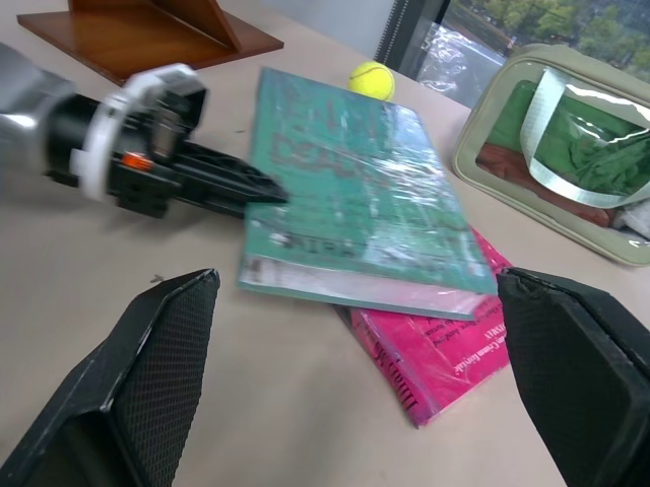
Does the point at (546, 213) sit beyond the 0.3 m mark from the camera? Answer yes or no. Yes.
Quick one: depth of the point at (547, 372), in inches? It's roughly 3.0 in from the lens.
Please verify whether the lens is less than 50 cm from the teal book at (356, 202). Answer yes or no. Yes.
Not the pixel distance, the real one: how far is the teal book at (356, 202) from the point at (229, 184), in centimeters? Best guess: 8.8 cm.
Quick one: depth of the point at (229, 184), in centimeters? Maybe 23.4 cm.
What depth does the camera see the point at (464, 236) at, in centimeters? Around 27.8 cm.
